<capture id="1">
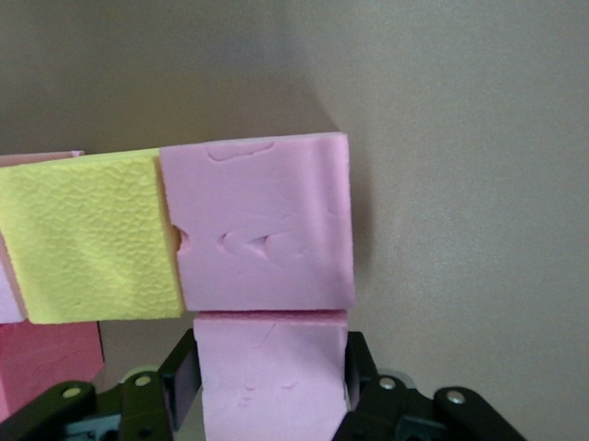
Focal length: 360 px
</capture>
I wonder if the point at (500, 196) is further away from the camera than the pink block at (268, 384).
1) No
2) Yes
2
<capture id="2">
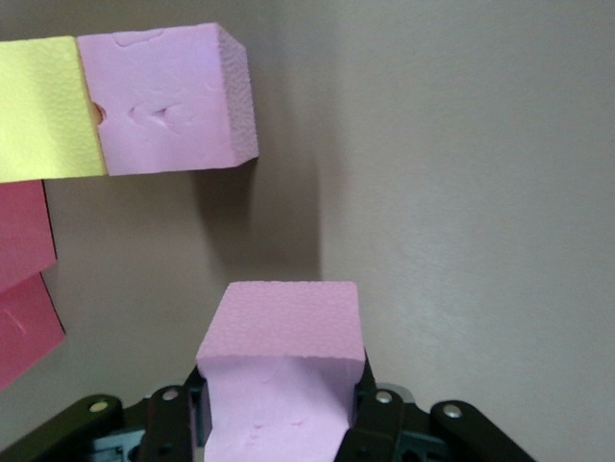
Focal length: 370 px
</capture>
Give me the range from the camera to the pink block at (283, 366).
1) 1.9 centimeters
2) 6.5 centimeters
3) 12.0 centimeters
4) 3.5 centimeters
3
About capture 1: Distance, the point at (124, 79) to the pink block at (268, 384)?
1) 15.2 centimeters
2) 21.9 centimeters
1
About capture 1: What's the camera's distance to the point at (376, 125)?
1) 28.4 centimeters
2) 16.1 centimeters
2
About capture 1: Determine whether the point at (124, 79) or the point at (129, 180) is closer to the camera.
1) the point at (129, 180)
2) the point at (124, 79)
1
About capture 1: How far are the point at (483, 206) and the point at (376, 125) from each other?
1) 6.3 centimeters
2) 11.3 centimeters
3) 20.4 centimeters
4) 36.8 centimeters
1
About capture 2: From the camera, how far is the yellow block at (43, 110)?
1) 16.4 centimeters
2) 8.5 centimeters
1
